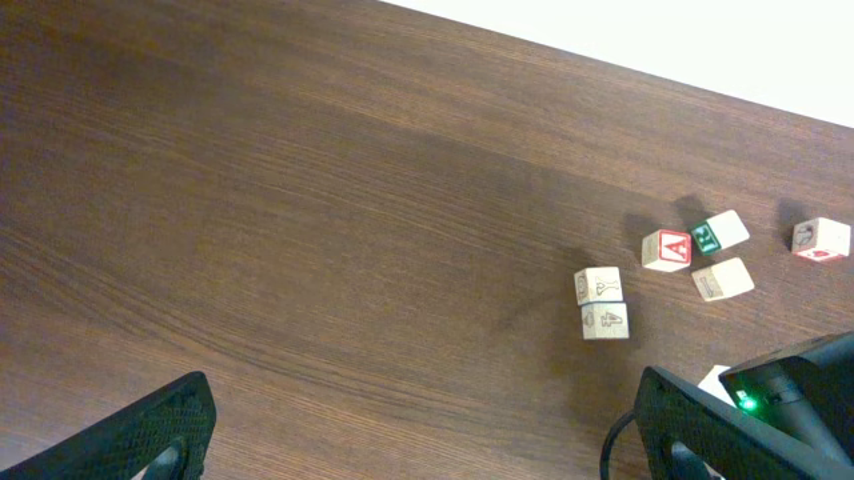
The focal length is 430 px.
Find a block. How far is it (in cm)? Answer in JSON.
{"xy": [722, 280], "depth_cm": 38.9}
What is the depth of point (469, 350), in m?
0.395
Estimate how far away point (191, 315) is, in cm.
39.3
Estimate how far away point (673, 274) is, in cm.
42.1
